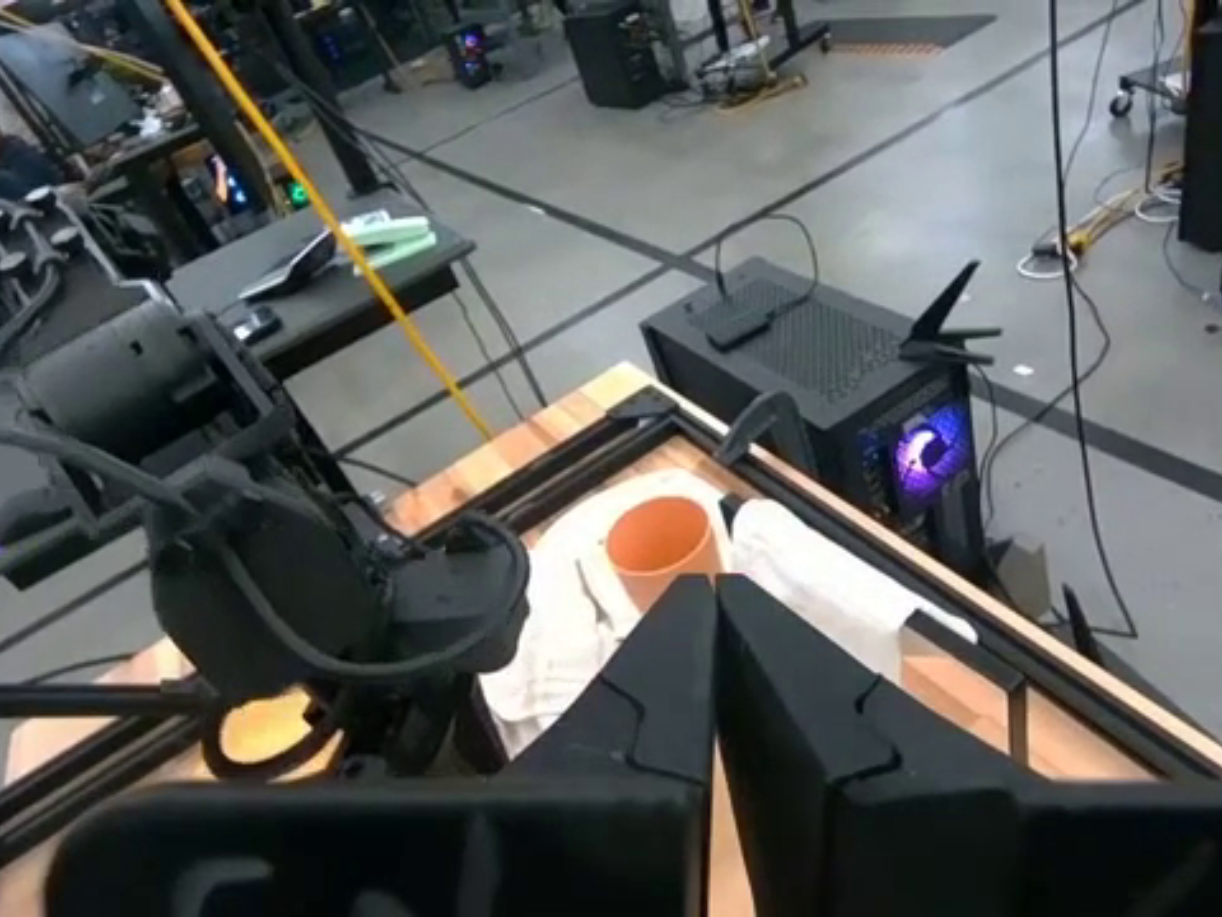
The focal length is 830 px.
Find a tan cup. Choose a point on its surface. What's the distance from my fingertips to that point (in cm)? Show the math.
Where the fingertips would meet: at (723, 606), depth: about 10.9 cm
Tan cup: at (663, 543), depth: about 61.1 cm
Forward = object depth - fingertip depth = 61.1 - 10.9 = 50.2 cm
Right of the fingertips: about 0.4 cm
Down from the fingertips: about 3.9 cm
Total distance = sqrt(forward^2 + right^2 + down^2) = sqrt(50.2^2 + 0.4^2 + 3.9^2) = 50.4 cm
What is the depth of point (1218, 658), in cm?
139.5
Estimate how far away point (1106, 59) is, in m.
3.53
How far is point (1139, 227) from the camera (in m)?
2.50
